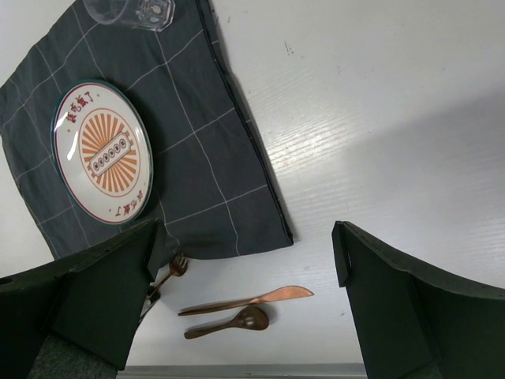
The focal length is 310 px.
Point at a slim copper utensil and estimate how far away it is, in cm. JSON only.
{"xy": [293, 291], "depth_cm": 35.4}
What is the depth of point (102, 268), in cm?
9.7
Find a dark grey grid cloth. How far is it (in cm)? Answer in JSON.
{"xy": [215, 199], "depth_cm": 36.9}
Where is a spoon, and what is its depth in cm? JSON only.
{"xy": [251, 319], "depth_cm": 37.0}
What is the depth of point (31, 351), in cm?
6.8
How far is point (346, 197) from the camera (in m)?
0.302
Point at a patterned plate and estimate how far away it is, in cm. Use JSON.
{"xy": [100, 141], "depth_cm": 43.1}
